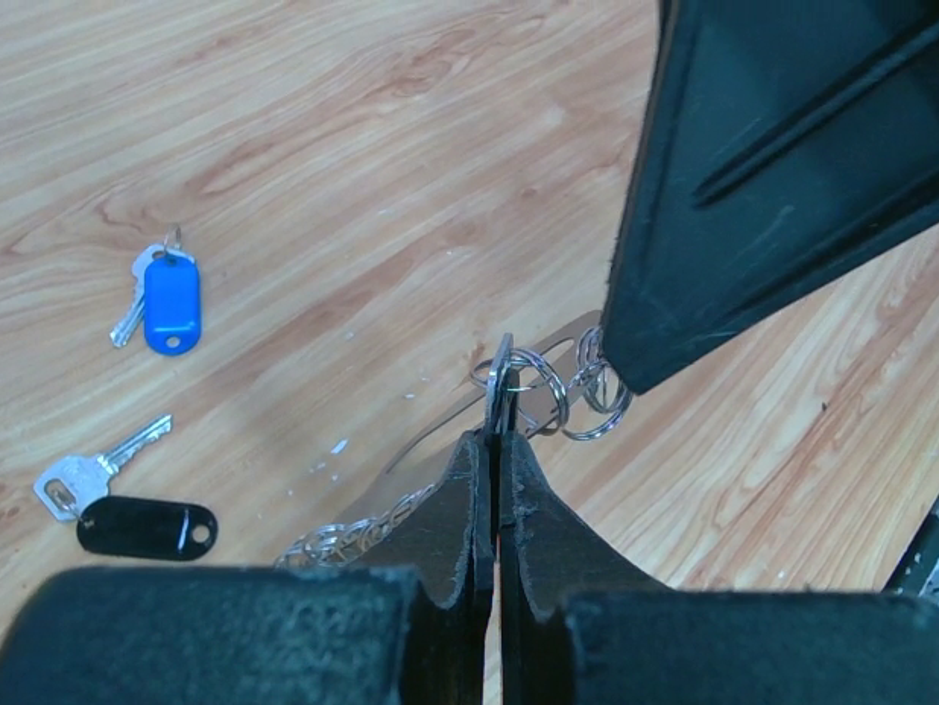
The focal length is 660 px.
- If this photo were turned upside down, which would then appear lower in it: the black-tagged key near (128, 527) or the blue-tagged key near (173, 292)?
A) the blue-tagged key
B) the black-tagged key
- A) the blue-tagged key
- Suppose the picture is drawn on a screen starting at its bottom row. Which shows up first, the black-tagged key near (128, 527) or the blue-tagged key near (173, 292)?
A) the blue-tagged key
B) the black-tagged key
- B) the black-tagged key
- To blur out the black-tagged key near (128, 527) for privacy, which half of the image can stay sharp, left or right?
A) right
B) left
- A) right
